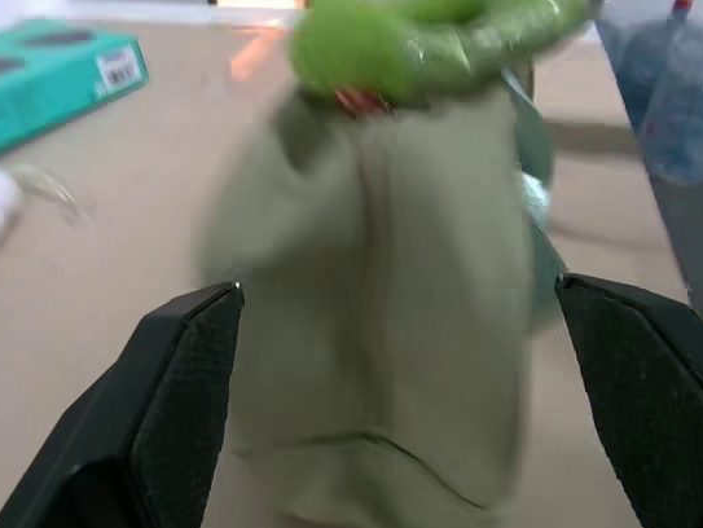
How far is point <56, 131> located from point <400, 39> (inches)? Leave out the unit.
17.3
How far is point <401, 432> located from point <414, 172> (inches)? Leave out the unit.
2.9
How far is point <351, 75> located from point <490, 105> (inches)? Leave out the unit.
1.4
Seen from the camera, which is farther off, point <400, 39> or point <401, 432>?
point <401, 432>
